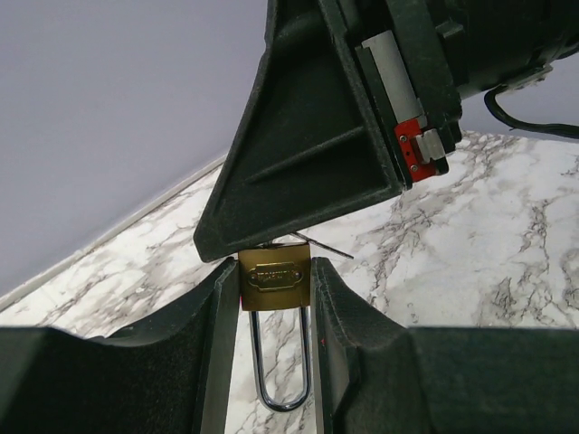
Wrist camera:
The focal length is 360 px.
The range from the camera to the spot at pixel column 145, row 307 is 16.2 inches.
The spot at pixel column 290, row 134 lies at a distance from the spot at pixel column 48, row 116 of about 19.3 inches.
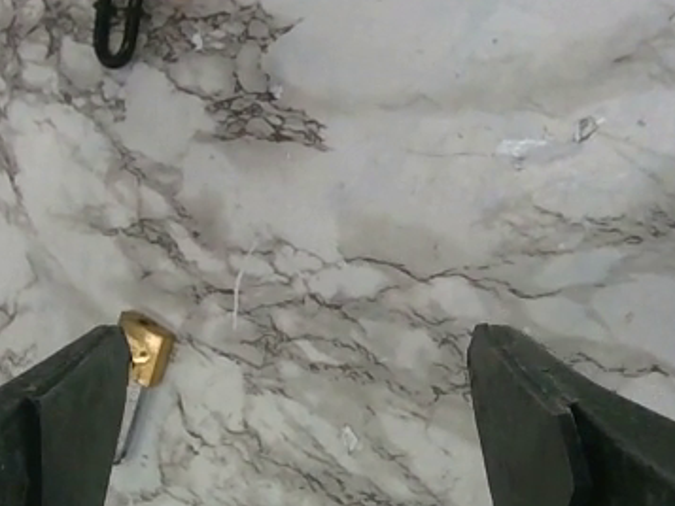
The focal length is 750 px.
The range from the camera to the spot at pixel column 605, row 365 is 9.6 inches.
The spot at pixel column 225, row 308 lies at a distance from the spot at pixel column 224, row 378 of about 1.2 inches.
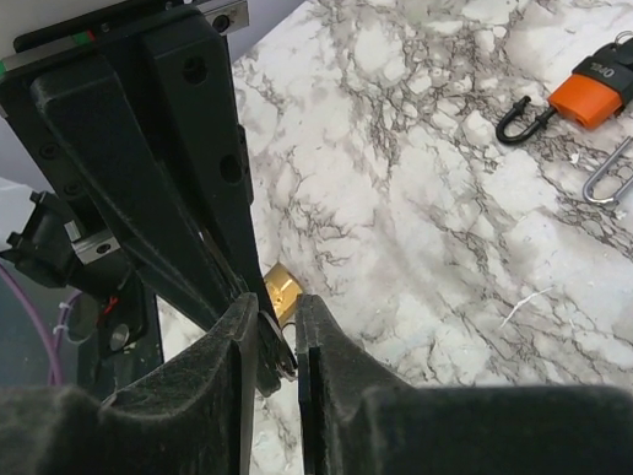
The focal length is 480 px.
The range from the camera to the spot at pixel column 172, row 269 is 6.1 inches.
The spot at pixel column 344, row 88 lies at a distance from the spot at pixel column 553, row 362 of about 13.9 inches.
